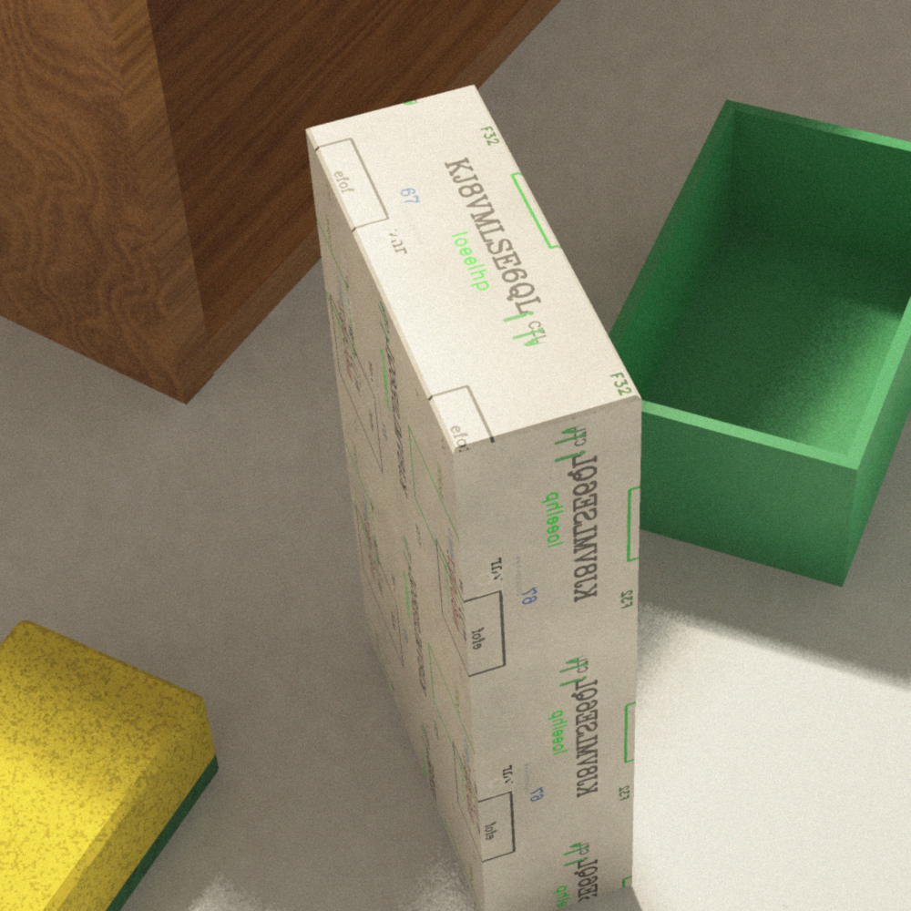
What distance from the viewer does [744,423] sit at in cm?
67.6

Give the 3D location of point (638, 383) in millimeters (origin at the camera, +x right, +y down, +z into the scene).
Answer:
(51, -20, 670)

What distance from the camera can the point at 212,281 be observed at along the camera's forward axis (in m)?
0.707

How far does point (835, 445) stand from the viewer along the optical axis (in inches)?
26.33

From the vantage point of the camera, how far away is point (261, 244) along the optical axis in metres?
0.716

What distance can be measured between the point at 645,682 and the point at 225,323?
0.167 m

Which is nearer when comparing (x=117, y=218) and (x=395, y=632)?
(x=395, y=632)

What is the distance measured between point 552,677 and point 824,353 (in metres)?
0.216

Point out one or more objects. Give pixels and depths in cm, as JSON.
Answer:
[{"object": "tray", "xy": [774, 342], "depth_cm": 69.5}]

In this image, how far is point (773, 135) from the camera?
69.3 cm

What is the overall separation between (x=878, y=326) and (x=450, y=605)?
24.7 centimetres

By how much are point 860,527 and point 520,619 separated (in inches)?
7.17

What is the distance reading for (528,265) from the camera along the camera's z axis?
0.473m

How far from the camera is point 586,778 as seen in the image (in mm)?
542

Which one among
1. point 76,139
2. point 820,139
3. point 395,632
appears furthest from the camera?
point 820,139

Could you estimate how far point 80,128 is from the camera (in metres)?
0.627

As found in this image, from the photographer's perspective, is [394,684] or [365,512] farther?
[394,684]

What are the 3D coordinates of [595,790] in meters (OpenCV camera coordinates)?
(0.032, 0.076, 0.547)
